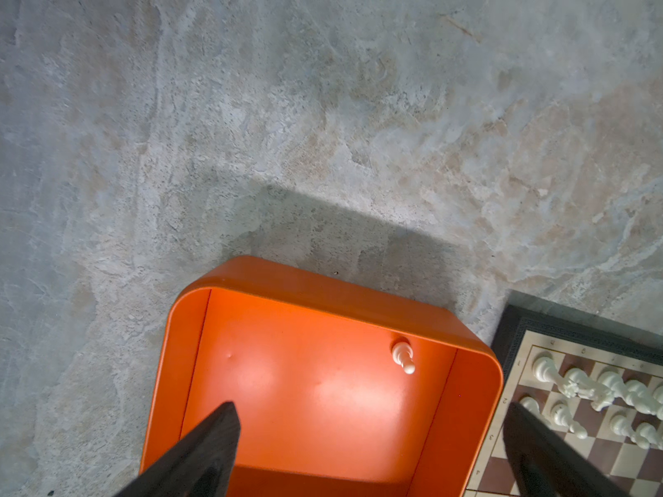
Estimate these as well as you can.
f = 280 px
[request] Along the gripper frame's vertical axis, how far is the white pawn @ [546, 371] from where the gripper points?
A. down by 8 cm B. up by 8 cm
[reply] A. down by 8 cm
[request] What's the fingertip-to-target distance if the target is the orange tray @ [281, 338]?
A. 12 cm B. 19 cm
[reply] A. 12 cm
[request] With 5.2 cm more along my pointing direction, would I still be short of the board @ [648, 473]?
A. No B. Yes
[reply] B. Yes
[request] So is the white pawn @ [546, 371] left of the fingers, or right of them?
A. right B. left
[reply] A. right
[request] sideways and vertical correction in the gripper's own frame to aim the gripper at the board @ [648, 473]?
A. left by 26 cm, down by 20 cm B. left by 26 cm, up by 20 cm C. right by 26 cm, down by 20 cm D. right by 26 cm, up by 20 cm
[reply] C. right by 26 cm, down by 20 cm
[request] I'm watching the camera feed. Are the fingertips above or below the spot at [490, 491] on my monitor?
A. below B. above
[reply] B. above
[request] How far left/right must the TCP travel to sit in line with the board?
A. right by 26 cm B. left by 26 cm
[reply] A. right by 26 cm
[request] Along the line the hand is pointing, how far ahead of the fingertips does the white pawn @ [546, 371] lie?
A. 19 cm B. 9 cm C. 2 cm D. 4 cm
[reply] B. 9 cm
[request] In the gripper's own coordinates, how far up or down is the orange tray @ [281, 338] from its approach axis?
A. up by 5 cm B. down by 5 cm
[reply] B. down by 5 cm
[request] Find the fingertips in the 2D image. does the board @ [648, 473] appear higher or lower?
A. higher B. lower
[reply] B. lower
